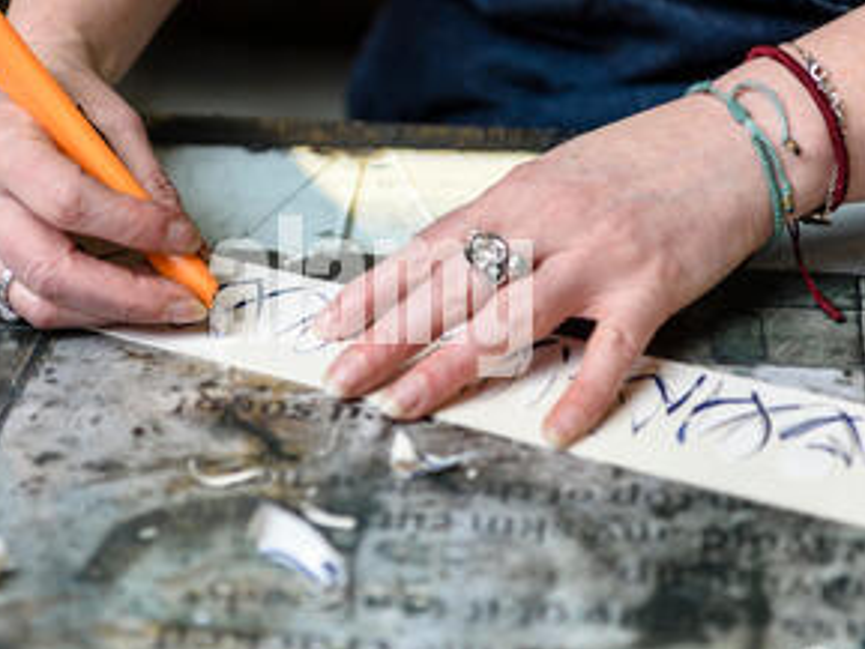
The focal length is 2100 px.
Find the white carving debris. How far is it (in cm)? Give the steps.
Pixel: (297, 545)
Edges: (255, 515), (345, 578)
Size in the image = √((345 − 255)² + (578 − 515)²) = 110 px
Physical size ≈ 3.2 cm
Distance from the camera = focal length × physical size ÷ size in the image = 2100 × 3.2 ÷ 110 = 61.1 cm
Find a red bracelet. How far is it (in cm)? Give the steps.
Pixel: (836, 145)
Edges: (803, 52), (830, 318)
Size in the image = √((830 − 803)² + (318 − 52)²) = 267 px
Physical size ≈ 9.2 cm
Distance from the camera = focal length × physical size ÷ size in the image = 2100 × 9.2 ÷ 267 = 72.4 cm
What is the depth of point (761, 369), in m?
0.690
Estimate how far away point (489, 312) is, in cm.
68.2
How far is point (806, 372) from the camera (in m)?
0.687
